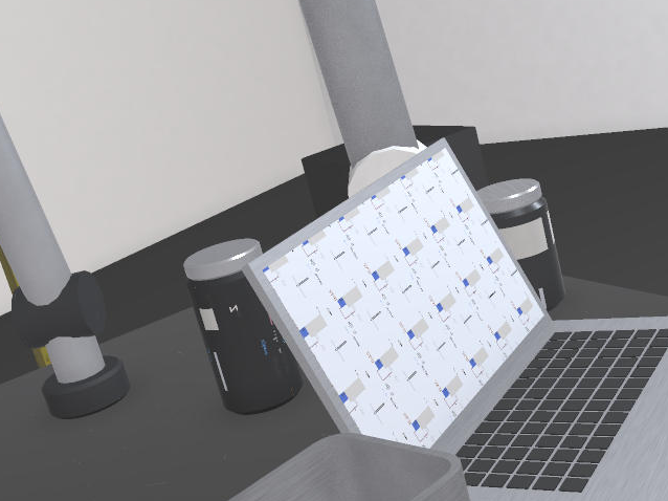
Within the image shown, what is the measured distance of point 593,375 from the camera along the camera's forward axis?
86.6 centimetres

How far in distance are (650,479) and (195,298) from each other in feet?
1.480

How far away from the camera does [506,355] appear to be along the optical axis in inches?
36.40

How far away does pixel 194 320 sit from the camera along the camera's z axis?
134.6 centimetres

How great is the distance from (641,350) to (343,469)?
12.44 inches

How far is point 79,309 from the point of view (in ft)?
3.567

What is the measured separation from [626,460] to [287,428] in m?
0.331

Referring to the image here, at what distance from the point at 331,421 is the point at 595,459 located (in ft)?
0.900

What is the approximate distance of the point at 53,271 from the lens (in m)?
1.085

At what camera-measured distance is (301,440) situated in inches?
36.22

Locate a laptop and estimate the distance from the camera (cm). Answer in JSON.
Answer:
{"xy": [497, 369], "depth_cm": 90.8}

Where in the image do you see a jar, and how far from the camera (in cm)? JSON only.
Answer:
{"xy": [240, 330], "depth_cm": 97.3}

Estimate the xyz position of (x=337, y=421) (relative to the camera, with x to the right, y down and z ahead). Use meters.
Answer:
(0.003, 0.120, 0.746)

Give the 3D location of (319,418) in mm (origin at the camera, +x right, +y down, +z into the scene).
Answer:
(-13, 151, 955)

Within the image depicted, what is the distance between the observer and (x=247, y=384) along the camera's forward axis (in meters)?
0.987

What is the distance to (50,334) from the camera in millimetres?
1102
